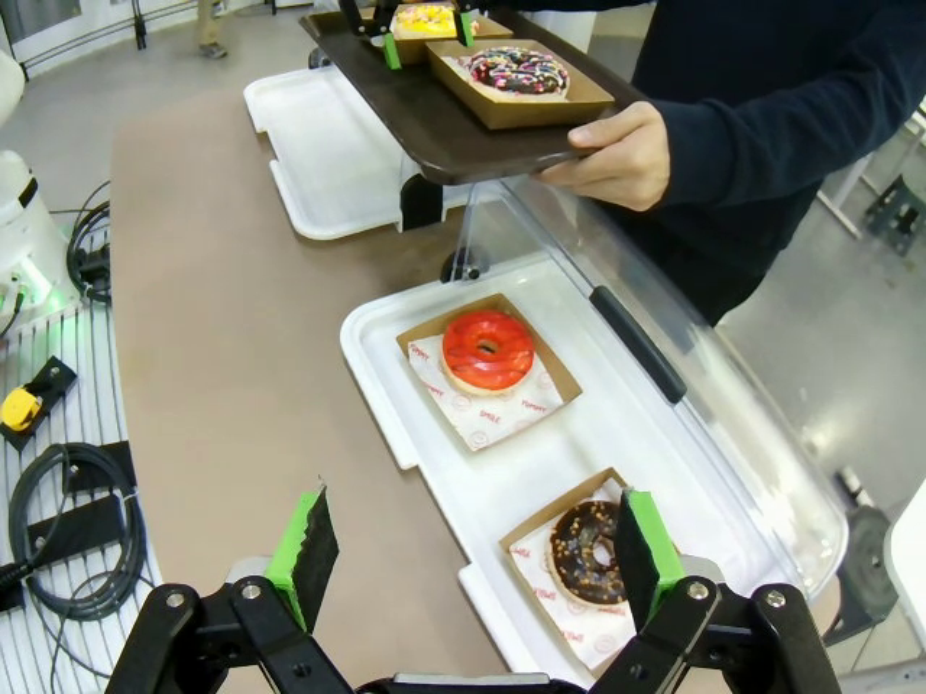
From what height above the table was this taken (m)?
The camera is at 0.446 m.
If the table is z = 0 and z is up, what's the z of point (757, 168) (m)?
Its height is 0.251 m.
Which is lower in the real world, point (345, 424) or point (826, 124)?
It's point (345, 424).
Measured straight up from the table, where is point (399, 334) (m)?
Its height is 0.029 m.
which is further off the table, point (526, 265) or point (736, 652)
It's point (736, 652).
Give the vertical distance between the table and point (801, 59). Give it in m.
Its height is 0.317 m.
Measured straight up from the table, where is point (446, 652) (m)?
It's 0.000 m up.
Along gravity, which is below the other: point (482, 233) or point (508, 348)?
It's point (508, 348).
